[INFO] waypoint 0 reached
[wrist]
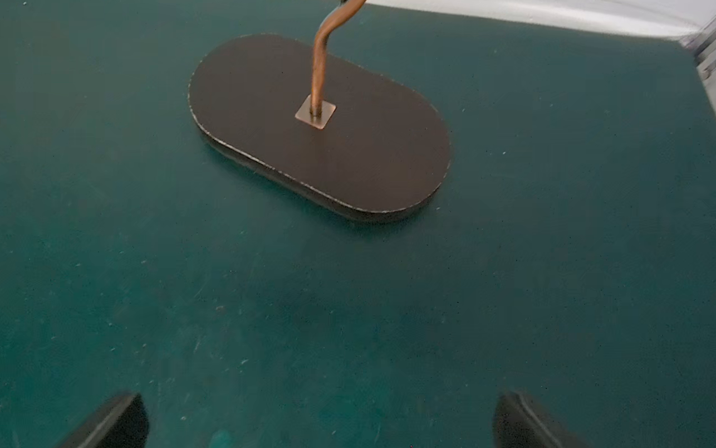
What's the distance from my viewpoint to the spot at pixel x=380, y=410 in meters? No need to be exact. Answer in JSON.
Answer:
{"value_m": 0.24}
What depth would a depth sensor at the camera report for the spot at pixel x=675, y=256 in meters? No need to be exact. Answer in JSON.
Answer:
{"value_m": 0.32}
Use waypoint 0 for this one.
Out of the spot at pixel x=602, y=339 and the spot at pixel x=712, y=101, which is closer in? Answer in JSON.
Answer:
{"value": "spot at pixel x=602, y=339"}
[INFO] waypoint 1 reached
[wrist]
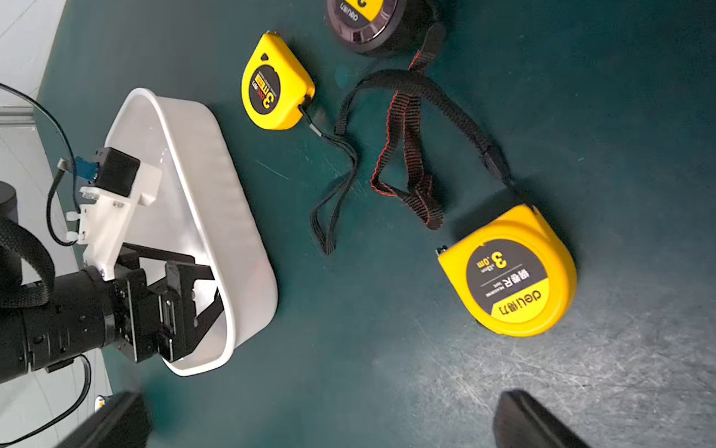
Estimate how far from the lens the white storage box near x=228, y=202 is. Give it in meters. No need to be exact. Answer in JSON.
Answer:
{"value_m": 0.32}
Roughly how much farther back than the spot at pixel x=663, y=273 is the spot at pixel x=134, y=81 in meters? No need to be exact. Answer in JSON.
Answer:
{"value_m": 0.25}
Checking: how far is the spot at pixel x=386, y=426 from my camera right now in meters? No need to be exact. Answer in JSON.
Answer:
{"value_m": 0.30}
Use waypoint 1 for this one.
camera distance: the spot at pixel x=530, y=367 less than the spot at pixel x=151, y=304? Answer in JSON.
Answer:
{"value": true}
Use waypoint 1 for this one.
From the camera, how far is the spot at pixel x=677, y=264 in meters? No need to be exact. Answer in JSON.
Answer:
{"value_m": 0.19}
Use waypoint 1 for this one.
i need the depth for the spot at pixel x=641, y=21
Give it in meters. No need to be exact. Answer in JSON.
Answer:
{"value_m": 0.18}
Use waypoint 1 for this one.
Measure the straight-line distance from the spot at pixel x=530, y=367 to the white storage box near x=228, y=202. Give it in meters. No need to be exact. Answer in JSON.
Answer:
{"value_m": 0.25}
